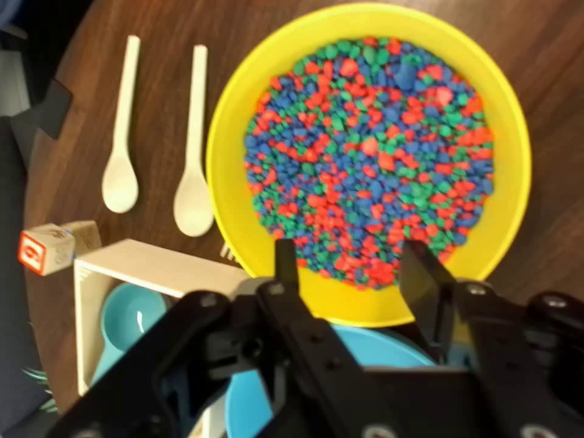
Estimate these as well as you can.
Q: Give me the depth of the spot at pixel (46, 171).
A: Around 423 millimeters
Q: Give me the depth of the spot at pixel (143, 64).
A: Around 354 millimeters
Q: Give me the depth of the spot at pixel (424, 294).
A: Around 145 millimeters
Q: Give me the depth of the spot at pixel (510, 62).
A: Around 263 millimeters
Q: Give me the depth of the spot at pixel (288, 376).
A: Around 100 millimeters
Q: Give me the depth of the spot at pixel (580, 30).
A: Around 248 millimeters
